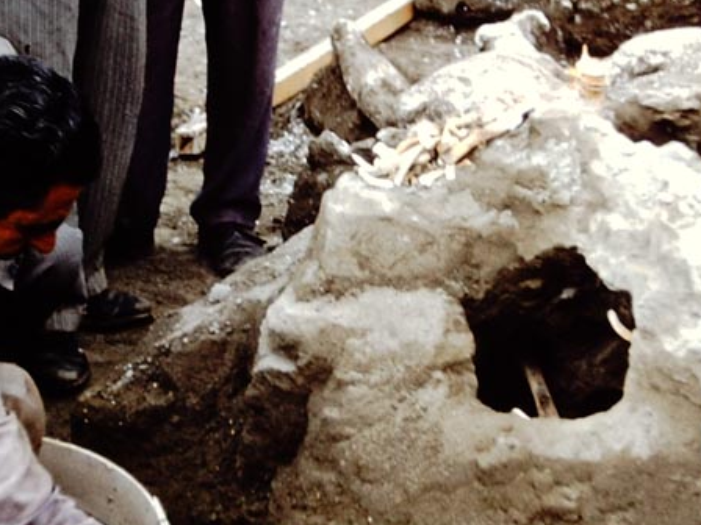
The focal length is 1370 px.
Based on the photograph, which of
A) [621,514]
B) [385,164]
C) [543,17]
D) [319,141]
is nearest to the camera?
[621,514]

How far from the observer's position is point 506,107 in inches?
110

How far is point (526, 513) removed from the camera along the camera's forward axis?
2132 millimetres

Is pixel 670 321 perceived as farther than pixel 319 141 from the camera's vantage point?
No

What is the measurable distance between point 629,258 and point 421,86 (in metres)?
1.19

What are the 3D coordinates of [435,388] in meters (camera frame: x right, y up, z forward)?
(0.14, -0.21, 2.25)

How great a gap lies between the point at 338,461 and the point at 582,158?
0.67 meters

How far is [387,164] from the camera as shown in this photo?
262cm

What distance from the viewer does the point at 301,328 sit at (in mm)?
2348

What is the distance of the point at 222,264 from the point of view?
373 centimetres

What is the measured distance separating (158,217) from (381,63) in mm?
809

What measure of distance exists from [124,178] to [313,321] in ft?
4.01

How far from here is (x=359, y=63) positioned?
13.5 feet

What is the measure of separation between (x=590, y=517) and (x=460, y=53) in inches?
124

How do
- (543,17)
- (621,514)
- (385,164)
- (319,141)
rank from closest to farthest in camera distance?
(621,514) → (385,164) → (319,141) → (543,17)

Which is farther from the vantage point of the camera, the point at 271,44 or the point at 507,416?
the point at 271,44

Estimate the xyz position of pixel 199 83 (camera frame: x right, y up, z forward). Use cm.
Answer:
(-55, 65, 497)

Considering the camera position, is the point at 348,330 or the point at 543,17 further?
the point at 543,17

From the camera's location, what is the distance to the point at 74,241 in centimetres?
314

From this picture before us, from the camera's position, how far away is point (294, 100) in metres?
4.69

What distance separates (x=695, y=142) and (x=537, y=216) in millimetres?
453

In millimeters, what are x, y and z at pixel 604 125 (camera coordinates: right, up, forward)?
(453, 244, 2430)

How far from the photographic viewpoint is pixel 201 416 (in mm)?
2738
